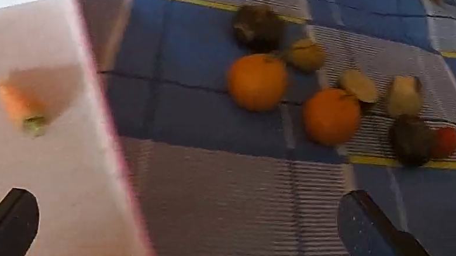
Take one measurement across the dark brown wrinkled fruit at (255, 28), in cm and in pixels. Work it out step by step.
Real size: about 4.3 cm
Edges: (232, 28), (283, 28)
Size in the image = 283 - 232 = 51 px
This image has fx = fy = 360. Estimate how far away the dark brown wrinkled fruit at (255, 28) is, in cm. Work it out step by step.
Distance = focal length * real size / size in the image = 360 * 4.3 / 51 = 30.4 cm
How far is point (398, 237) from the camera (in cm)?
7.5
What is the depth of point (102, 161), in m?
0.201
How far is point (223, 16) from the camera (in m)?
0.322
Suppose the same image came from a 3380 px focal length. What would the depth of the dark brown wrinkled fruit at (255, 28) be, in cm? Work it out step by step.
Distance = focal length * real size / size in the image = 3380 * 4.3 / 51 = 285.0 cm
